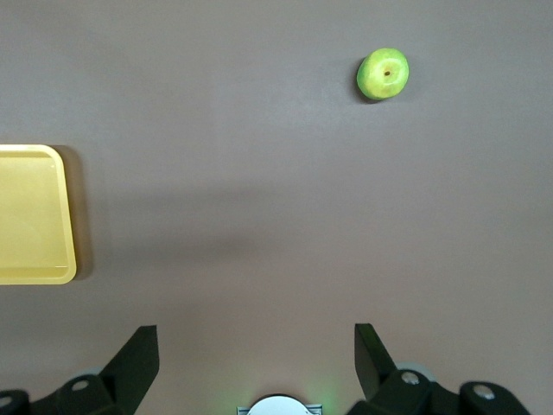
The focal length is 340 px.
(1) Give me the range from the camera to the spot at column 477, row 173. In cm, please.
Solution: approx. 62 cm
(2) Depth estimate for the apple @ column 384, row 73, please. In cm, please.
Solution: approx. 53 cm
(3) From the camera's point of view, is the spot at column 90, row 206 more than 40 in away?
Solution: no
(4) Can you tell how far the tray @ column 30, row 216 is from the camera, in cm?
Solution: approx. 63 cm
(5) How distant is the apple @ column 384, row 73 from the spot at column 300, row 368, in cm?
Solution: approx. 60 cm
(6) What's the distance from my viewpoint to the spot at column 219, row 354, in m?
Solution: approx. 0.70 m
